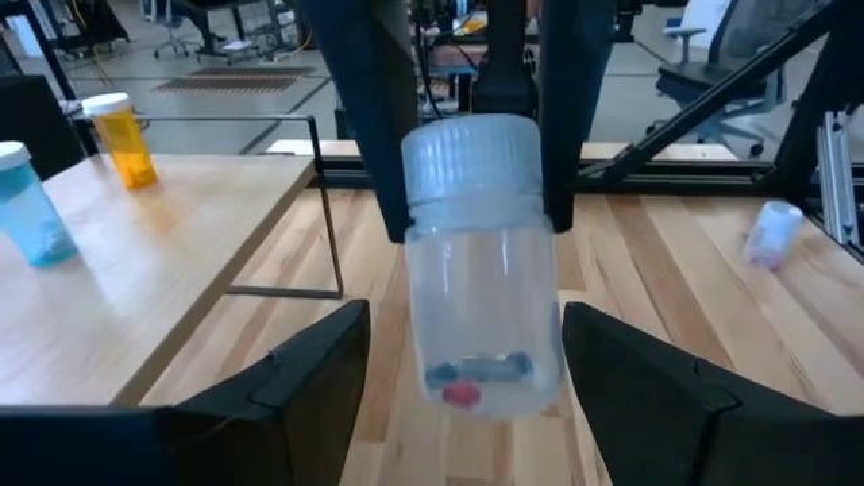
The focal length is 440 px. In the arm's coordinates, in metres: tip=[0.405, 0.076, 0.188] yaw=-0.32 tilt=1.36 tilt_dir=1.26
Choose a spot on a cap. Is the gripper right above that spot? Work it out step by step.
Cap: at (469, 154)
Spot straight below the gripper: (475, 322)
Gap right in the image ≈ -0.001 m
Gap up in the image ≈ 0.006 m
Image right, in the arm's axes = (cos(yaw), sin(yaw)) = (cos(-0.32), sin(-0.32)) = (0.949, -0.315)
Image up, in the arm's axes = (-sin(yaw), cos(yaw)) = (0.315, 0.949)
Move = gap right · image right + gap up · image up = -0.001 · (0.949, -0.315) + 0.006 · (0.315, 0.949) = (0.001, 0.006) m
New position = tip + move = (0.405, 0.076) + (0.001, 0.006) = (0.406, 0.082) m
Distance to move = √(0.001² + 0.006²) = 0.006 m
Lined up (within 0.02 m)? 0.006 < 0.02, so yes
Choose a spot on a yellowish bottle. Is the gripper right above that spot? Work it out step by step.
Yellowish bottle: at (105, 108)
Spot straight below the gripper: (475, 322)
Gap right in the image ≈ -0.223 m
Gap up in the image ≈ 0.203 m
Image right, in the arm's axes = (cos(yaw), sin(yaw)) = (cos(-0.32), sin(-0.32)) = (0.949, -0.315)
Image up, in the arm's axes = (-sin(yaw), cos(yaw)) = (0.315, 0.949)
Move = gap right · image right + gap up · image up = -0.223 · (0.949, -0.315) + 0.203 · (0.315, 0.949) = (-0.148, 0.263) m
New position = tip + move = (0.405, 0.076) + (-0.148, 0.263) = (0.257, 0.339) m
Distance to move = √((-0.148)² + 0.263²) = 0.302 m
Lined up (within 0.02 m)? 0.302 ≥ 0.02, so no
